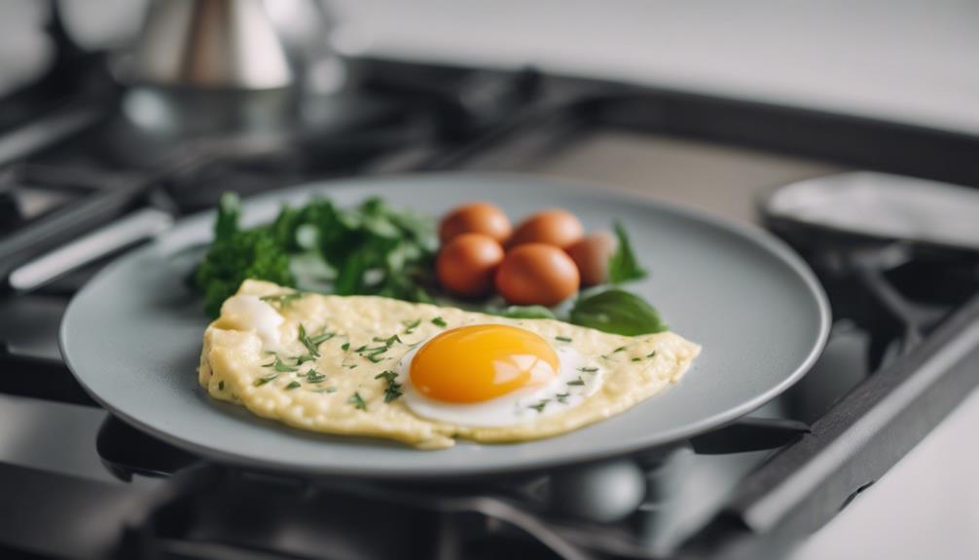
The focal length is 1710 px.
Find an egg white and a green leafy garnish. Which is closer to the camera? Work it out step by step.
Egg white: pixel (509, 401), depth ≈ 52.8 cm
Green leafy garnish: pixel (328, 240), depth ≈ 65.3 cm
Comparison: 52.8 < 65.3
Closer: egg white
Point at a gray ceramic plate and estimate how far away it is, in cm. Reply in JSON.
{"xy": [683, 286], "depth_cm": 62.4}
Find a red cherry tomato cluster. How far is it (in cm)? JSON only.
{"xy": [520, 255], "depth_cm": 61.8}
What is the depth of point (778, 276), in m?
0.617
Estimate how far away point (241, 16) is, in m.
0.797
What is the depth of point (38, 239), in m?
0.659
